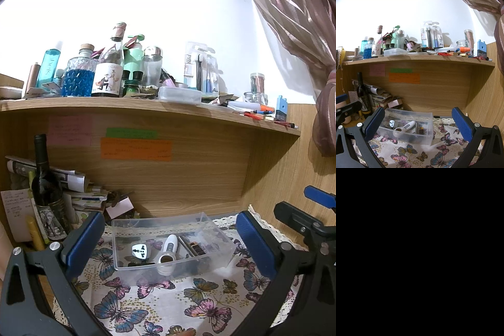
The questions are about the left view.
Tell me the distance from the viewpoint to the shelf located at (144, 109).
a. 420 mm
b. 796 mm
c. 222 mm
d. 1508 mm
c.
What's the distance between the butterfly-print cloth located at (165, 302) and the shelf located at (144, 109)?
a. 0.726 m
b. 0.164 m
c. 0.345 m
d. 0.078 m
c.
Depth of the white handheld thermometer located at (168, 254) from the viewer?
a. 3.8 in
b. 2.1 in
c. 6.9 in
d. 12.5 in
d.
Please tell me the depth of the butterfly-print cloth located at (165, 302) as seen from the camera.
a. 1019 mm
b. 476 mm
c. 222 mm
c.
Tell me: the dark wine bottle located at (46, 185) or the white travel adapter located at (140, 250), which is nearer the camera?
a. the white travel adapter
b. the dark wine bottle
b.
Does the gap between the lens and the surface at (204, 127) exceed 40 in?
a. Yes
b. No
b.
